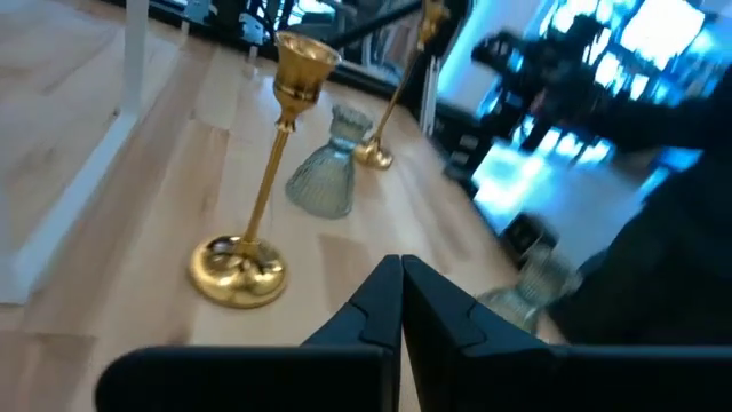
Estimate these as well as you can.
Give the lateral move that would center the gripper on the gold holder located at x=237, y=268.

left by 0.101 m

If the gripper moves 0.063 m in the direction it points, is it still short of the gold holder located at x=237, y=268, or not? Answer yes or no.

yes

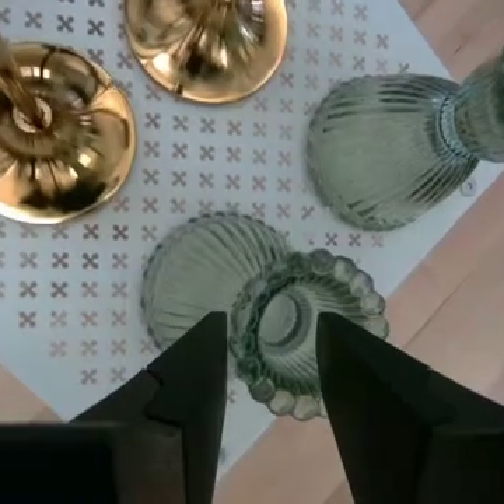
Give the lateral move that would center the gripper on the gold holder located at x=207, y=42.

left by 0.021 m

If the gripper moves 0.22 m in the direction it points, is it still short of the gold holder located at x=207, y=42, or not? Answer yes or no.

no

